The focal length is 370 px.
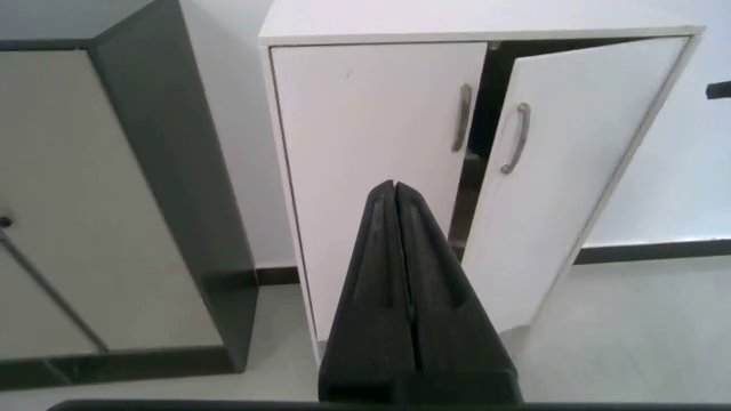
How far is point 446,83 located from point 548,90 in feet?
0.422

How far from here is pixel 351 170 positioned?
0.512m

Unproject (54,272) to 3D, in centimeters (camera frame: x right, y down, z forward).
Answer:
(-50.0, 9.8, 61.1)

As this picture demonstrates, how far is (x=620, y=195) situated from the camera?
1010 mm

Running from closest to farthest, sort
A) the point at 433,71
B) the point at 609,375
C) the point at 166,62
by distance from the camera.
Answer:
the point at 433,71 → the point at 166,62 → the point at 609,375

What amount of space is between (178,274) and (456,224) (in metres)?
0.464

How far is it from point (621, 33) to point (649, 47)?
0.042 m

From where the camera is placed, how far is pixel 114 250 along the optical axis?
1.915ft

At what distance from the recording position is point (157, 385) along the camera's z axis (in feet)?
2.860

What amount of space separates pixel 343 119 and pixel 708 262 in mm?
1283

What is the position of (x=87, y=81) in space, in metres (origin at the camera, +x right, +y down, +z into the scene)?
(-0.300, -0.143, 0.411)

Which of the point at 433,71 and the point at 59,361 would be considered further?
the point at 59,361

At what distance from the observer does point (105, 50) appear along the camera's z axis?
410 mm

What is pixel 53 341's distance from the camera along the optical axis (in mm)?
741

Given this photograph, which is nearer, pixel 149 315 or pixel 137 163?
pixel 137 163

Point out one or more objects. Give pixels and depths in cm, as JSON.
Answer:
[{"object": "dark baseboard", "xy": [651, 251], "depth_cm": 114.2}]

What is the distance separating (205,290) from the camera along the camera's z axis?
0.674m

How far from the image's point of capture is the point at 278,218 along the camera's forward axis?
913mm
